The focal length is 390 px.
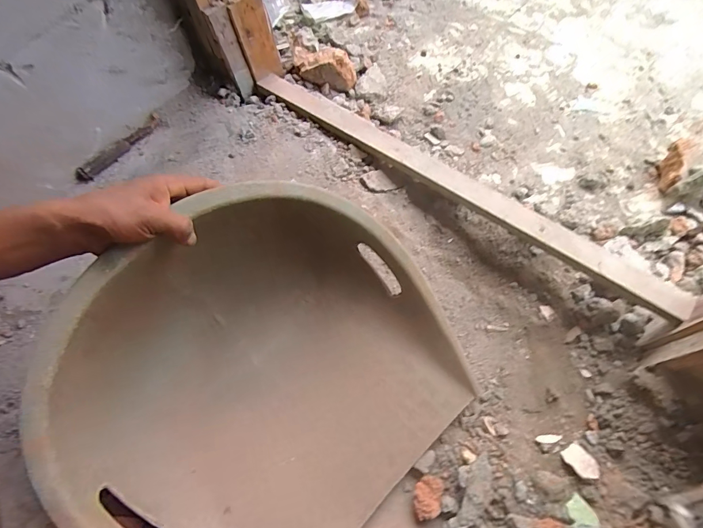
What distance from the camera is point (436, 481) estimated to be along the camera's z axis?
19.05 inches

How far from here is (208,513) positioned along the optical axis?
1.450ft

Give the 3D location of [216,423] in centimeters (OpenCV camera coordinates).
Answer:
(-16.8, 19.7, 48.5)

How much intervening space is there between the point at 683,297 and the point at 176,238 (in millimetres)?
578

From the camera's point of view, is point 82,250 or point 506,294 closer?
point 82,250

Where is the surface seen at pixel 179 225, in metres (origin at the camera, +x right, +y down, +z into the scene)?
(-0.159, -0.036, 0.363)

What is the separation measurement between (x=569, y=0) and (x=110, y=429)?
3.811 ft

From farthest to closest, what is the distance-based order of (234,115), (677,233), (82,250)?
(234,115) > (677,233) > (82,250)

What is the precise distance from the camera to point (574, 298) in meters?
0.570

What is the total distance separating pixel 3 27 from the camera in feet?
1.603

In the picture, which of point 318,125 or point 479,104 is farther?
point 479,104

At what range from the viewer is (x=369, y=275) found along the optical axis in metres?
0.500

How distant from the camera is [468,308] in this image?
56.9 centimetres

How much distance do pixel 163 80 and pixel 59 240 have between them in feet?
1.506

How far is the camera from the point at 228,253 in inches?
18.42

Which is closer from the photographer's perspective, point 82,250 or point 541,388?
point 82,250

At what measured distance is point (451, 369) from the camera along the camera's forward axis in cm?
50.1

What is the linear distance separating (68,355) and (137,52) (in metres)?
0.508

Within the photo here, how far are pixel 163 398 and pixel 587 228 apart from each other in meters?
0.653

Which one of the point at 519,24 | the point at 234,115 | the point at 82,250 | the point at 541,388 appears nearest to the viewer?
the point at 82,250

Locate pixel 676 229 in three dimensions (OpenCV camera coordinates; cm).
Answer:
(49.9, -5.3, 60.0)

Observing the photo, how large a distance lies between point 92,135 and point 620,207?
2.878 feet

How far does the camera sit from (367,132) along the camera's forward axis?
64.3 cm
